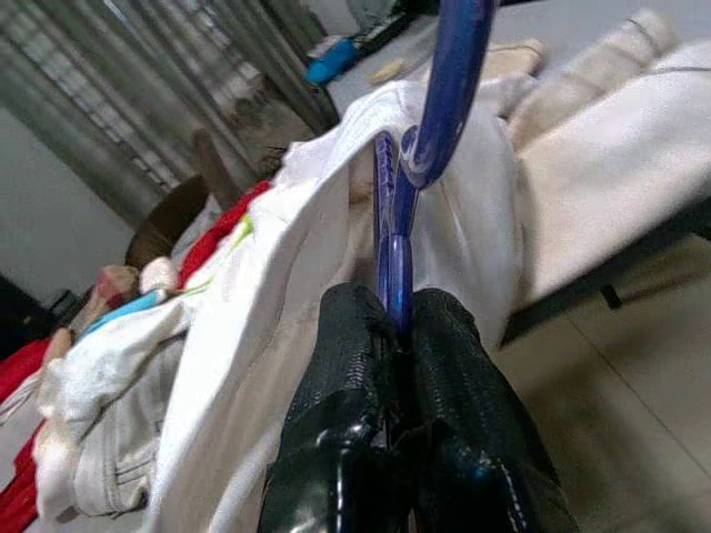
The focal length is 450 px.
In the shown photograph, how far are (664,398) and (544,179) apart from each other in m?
0.800

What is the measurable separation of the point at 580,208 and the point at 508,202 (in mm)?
39

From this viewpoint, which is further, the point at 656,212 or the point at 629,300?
the point at 629,300

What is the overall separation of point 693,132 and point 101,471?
0.397 m

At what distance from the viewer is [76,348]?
338 mm

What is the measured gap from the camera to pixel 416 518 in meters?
0.062

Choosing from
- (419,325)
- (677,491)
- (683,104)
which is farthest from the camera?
(677,491)

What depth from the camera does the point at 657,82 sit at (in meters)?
0.212

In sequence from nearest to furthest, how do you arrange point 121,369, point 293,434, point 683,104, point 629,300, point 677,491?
1. point 293,434
2. point 683,104
3. point 121,369
4. point 677,491
5. point 629,300

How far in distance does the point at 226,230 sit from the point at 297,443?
2.110 ft

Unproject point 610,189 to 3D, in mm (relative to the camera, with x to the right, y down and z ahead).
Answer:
(126, -38, 221)

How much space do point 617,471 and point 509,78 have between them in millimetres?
759

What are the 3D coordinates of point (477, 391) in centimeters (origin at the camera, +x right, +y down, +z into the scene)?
(1.7, 1.8, 6.4)

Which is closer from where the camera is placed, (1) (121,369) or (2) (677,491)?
(1) (121,369)

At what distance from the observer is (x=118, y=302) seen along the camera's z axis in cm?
46.4

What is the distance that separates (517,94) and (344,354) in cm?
37.1

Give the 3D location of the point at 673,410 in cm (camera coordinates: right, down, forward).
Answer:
(57.3, 26.1, 80.9)

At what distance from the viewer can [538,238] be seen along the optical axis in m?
0.230

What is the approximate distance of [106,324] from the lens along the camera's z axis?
0.359m

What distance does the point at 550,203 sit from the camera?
0.236m

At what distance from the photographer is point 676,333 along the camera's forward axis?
88.1 centimetres

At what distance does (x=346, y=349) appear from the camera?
0.230ft
